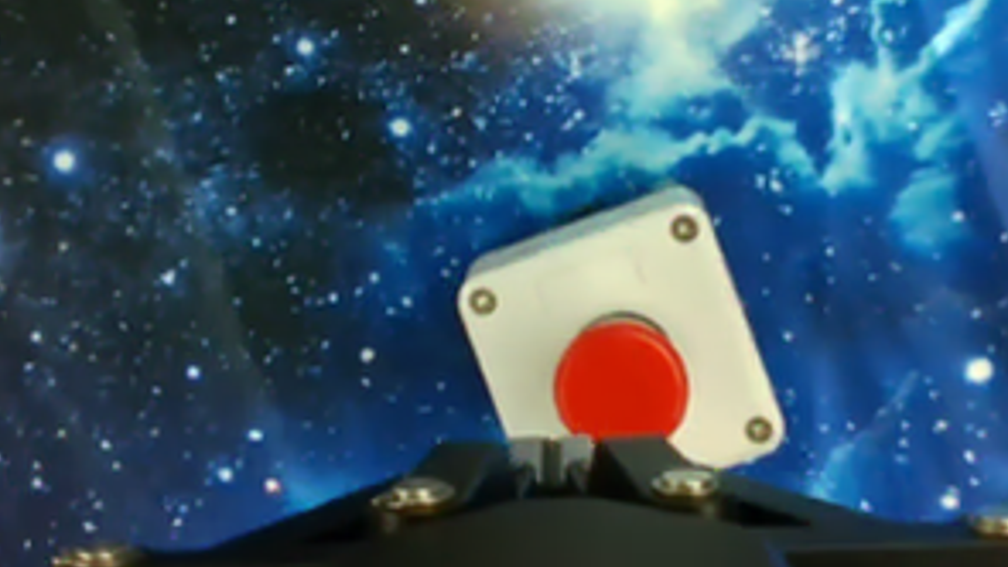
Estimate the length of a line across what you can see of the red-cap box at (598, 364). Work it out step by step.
Physical size ≈ 7.1 cm
Edge pixels: (496, 402), (743, 311)
Apparent size = √((743 - 496)² + (402 - 311)²) = 263 px
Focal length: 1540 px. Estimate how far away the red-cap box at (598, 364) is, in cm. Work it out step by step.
Distance from the camera = focal length × physical size / apparent size = 1540 × 7.1 / 263 = 41.6 cm
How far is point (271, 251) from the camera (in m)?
0.48
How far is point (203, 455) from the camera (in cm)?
48.6
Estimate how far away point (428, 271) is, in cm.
48.1
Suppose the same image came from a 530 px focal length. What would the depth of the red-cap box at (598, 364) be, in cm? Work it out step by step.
Distance from the camera = focal length × physical size / apparent size = 530 × 7.1 / 263 = 14.3 cm
